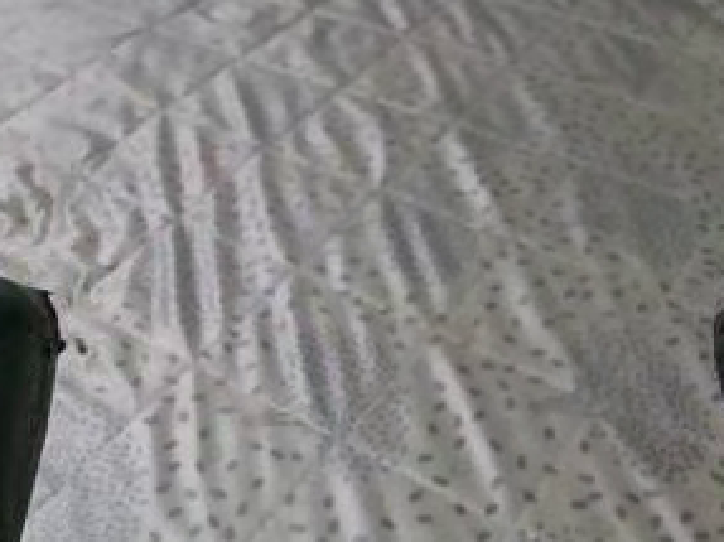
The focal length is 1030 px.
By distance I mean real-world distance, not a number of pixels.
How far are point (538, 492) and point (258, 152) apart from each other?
1.081 feet

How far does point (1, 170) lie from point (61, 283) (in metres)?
0.136

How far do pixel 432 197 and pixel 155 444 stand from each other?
0.847 ft

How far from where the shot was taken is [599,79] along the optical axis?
80.2cm

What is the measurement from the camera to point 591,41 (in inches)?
33.16

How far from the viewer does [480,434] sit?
551 mm

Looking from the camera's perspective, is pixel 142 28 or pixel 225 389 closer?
pixel 225 389

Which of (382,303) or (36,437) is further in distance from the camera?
(382,303)

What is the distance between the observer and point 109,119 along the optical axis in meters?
0.765

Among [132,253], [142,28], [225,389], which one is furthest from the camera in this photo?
[142,28]

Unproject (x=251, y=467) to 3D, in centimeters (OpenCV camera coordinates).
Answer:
(-5.8, 10.2, 53.6)

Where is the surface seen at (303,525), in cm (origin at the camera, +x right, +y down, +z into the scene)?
(-2.9, 12.6, 51.1)

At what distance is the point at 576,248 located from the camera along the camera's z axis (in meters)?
0.660

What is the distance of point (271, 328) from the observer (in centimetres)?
60.9

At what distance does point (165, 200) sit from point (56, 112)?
5.71 inches

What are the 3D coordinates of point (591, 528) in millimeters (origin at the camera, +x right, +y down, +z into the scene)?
(111, 125, 511)

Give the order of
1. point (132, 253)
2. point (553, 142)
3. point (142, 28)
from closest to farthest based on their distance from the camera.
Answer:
point (132, 253)
point (553, 142)
point (142, 28)

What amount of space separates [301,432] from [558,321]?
0.554ft

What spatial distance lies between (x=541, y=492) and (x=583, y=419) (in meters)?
0.055

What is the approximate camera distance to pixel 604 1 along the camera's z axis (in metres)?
0.890

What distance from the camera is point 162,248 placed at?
661mm

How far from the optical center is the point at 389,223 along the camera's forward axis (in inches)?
26.69

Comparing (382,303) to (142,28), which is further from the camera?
(142,28)
